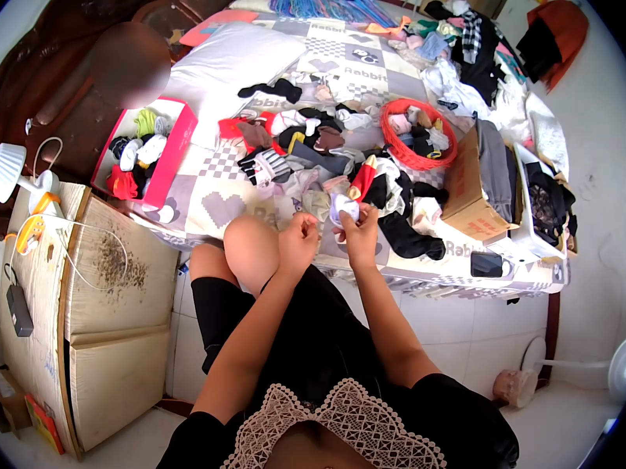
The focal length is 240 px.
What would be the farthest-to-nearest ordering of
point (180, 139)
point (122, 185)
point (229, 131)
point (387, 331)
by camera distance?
point (229, 131)
point (180, 139)
point (122, 185)
point (387, 331)

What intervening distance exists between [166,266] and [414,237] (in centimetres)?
86.9

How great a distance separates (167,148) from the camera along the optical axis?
507mm

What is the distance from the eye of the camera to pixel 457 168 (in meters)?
0.640

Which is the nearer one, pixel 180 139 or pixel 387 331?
pixel 387 331

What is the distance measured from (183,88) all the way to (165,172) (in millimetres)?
334

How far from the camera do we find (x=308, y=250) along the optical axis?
0.442m

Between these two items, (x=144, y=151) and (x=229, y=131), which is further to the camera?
(x=229, y=131)

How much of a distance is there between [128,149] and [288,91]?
550 millimetres

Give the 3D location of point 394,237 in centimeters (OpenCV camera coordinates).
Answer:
(22.0, 0.8, 62.7)

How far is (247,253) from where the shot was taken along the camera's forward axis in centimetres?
46.9

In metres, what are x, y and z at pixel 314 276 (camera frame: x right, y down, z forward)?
(0.005, 0.097, 0.554)

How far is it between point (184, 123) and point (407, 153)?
636 millimetres

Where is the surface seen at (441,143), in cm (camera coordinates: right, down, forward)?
(42.7, -29.5, 67.2)

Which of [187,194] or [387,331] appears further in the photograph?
[187,194]

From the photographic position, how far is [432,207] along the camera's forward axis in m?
0.663

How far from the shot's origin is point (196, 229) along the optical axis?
1.960ft

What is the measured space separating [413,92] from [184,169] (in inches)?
36.78

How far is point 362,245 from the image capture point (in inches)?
16.60

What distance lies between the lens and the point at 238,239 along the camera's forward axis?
1.561 feet

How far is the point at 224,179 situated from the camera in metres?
0.626

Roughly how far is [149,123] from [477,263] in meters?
1.362

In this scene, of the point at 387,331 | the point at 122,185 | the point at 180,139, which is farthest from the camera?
the point at 180,139
